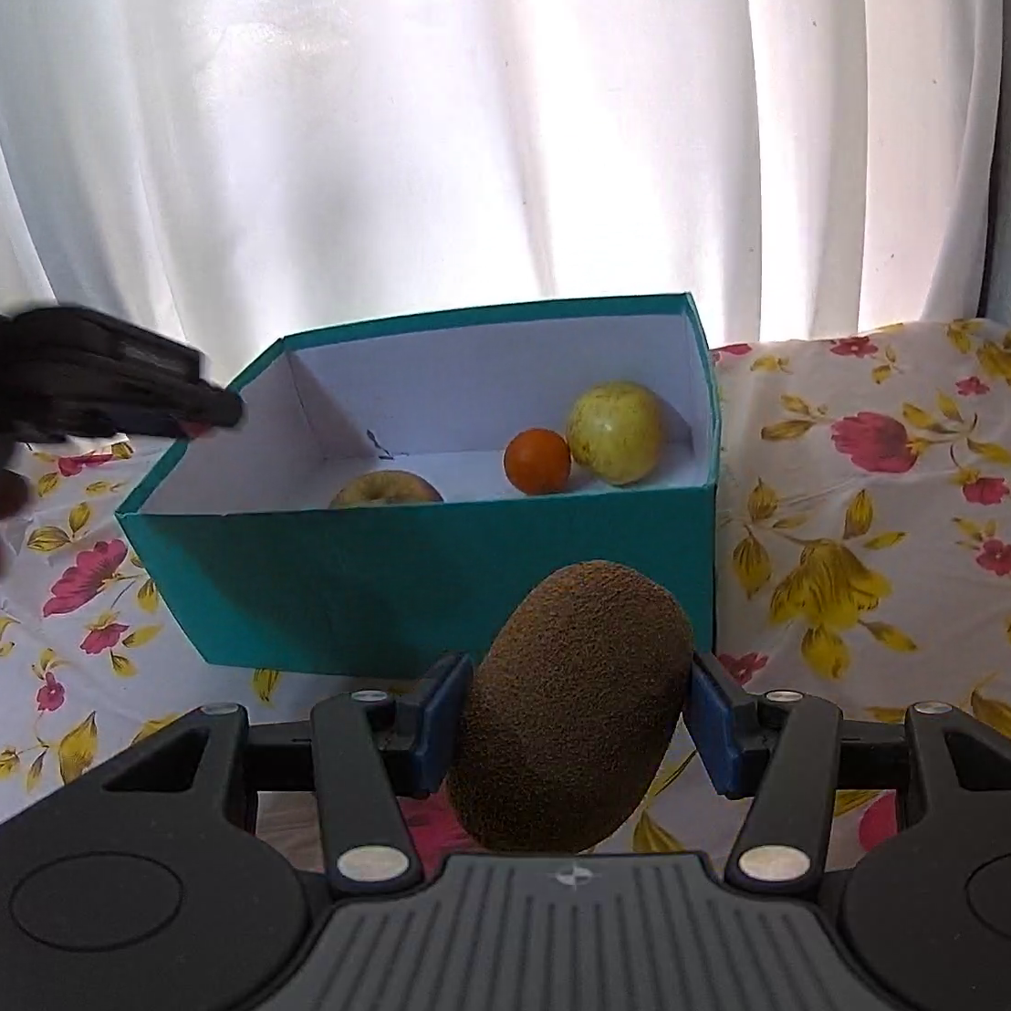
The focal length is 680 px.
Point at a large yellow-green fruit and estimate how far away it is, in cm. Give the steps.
Location: (617, 426)
Edges: (569, 418), (663, 444)
Size in pixels = √((663 − 569)² + (444 − 418)²) = 98 px
Real size ≈ 5.8 cm
Depth = focal length × real size / size in pixels = 680 × 5.8 / 98 = 40.2 cm
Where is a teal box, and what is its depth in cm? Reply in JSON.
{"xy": [267, 578], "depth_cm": 28.8}
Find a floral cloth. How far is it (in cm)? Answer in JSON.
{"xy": [941, 525], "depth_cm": 36.2}
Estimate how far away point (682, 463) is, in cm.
43.8
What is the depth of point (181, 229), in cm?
44.0
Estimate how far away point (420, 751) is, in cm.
9.1
